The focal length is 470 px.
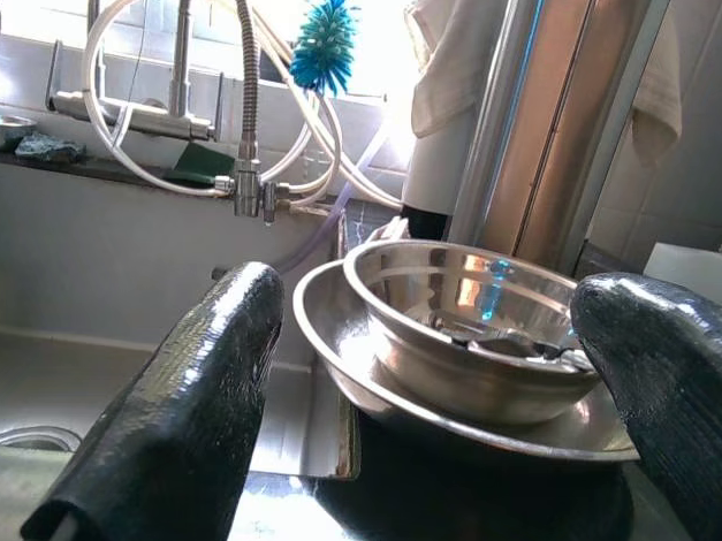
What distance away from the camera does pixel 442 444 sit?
6.55 inches

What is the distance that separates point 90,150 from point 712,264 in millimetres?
734

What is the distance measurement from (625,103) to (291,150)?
1.192ft

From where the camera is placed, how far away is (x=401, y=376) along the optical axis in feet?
0.68

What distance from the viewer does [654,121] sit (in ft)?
1.50

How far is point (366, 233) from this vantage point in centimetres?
48.2

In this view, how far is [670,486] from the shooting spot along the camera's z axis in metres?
0.07

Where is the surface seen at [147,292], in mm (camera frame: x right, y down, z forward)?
(-275, 28, 593)

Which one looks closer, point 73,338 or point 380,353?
point 380,353

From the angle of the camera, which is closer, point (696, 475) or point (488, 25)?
point (696, 475)

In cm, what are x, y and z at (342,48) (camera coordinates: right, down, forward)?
(-1.7, -20.5, 41.9)

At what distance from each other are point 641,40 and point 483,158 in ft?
0.44

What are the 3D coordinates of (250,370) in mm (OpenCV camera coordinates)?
(-18, 17, 77)

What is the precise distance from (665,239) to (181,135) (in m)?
0.67

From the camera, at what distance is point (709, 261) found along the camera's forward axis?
1.648ft

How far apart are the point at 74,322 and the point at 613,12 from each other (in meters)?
0.68

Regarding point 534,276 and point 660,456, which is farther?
point 534,276

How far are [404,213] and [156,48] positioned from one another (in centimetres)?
35.4

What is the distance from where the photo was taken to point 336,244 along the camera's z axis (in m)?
0.49

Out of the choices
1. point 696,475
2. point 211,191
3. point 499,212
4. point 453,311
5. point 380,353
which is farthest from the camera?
point 211,191

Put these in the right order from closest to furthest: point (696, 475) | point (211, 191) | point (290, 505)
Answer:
point (696, 475) < point (290, 505) < point (211, 191)

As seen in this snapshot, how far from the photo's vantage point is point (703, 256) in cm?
51.3

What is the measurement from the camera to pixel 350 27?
421mm
